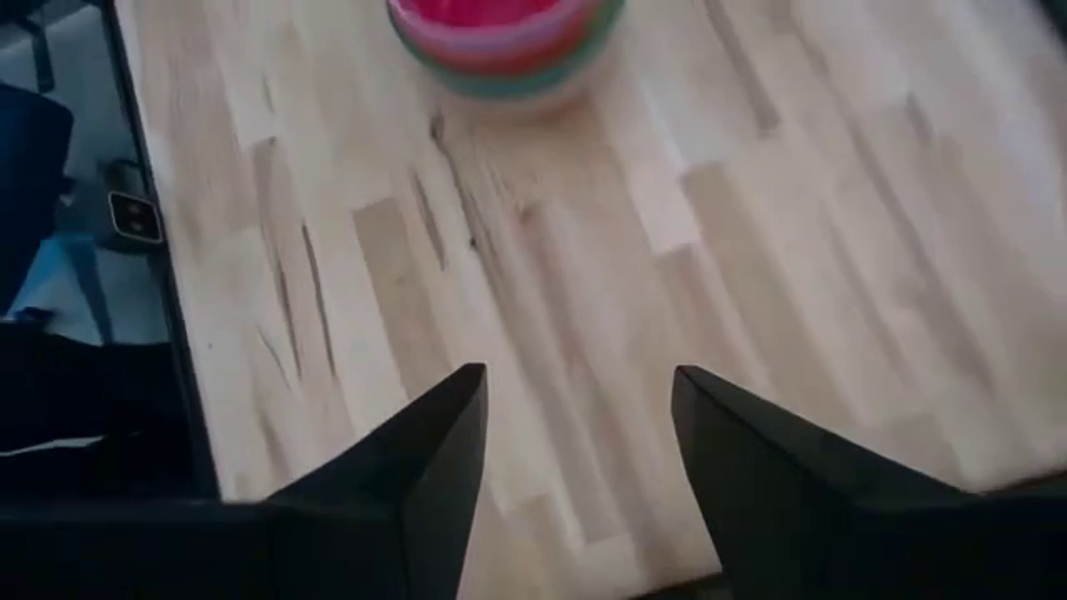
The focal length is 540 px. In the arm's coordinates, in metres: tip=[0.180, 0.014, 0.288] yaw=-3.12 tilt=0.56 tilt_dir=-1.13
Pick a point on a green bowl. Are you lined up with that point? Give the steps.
Green bowl: at (479, 85)
Spot straight below the gripper: (645, 384)
Error right in the picture ≈ -0.102 m
Error up in the picture ≈ 0.199 m
Picture right, in the arm's axes = (cos(yaw), sin(yaw)) = (cos(-3.12), sin(-3.12)) = (-1.000, -0.022)
Picture up, in the arm's axes = (-sin(yaw), cos(yaw)) = (0.022, -1.000)
Move = error right × picture right + error up × picture up = -0.102 × (-1.000, -0.022) + 0.199 × (0.022, -1.000) = (0.106, -0.197) m
Goal = tip + move = (0.180, 0.014) + (0.106, -0.197) = (0.286, -0.183) m
Distance to move = √(0.106² + (-0.197)²) = 0.224 m
Lined up (within 0.02 m)? 0.224 ≥ 0.02, so no
